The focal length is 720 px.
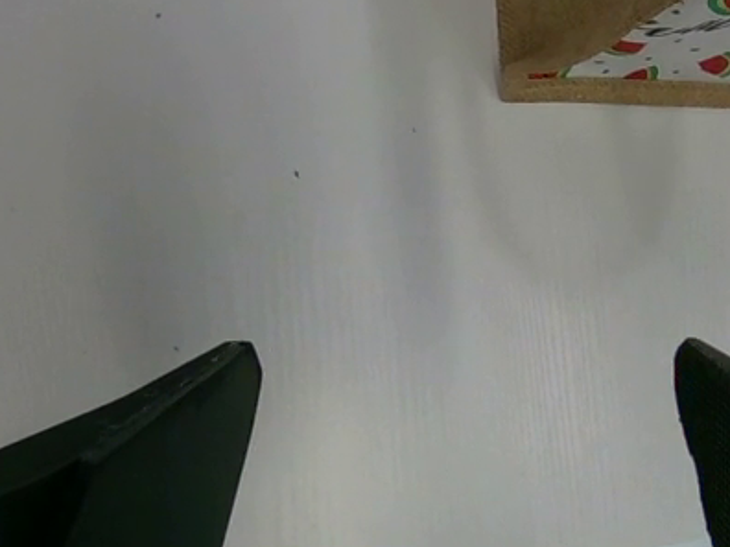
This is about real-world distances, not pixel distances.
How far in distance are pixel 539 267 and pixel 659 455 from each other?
123mm

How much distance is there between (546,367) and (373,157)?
138mm

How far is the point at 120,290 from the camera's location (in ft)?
1.099

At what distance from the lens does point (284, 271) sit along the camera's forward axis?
0.344m

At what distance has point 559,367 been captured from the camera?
14.30 inches

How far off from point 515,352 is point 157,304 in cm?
17.2

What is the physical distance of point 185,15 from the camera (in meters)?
0.338

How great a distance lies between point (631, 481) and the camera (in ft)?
1.212

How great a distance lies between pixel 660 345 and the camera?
1.219 feet

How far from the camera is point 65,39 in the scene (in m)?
0.331

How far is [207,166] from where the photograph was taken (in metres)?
0.340

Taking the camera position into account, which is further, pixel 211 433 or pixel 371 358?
pixel 371 358

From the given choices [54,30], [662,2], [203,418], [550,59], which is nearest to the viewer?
[203,418]

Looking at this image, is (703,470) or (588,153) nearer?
(703,470)

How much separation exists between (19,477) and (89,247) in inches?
10.37

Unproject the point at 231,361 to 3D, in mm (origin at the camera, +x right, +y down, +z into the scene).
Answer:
(-24, 16, 138)

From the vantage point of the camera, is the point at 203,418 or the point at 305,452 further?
the point at 305,452

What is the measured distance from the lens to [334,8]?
34.6cm

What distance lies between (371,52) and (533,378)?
181 mm

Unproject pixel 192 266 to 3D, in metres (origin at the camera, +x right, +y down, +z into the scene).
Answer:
(-0.077, -0.003, 0.339)

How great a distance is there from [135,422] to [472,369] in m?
0.268

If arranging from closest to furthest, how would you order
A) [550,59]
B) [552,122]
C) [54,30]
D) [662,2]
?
[662,2] → [550,59] → [54,30] → [552,122]

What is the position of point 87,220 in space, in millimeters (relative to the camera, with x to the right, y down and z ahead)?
(-121, -24, 333)
